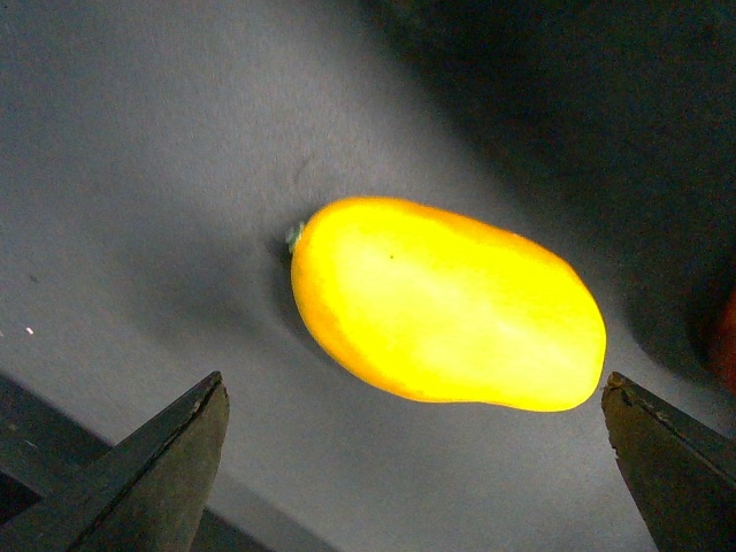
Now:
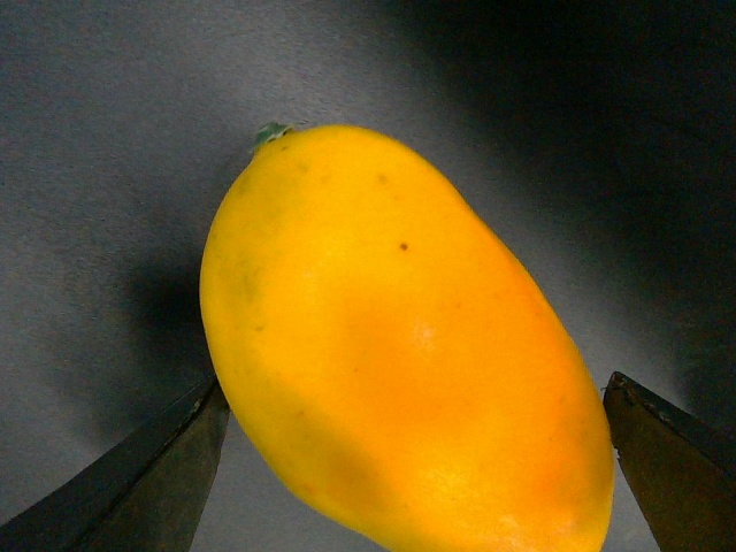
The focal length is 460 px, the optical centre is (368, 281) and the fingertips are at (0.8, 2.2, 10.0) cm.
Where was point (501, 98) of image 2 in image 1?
[471, 114]
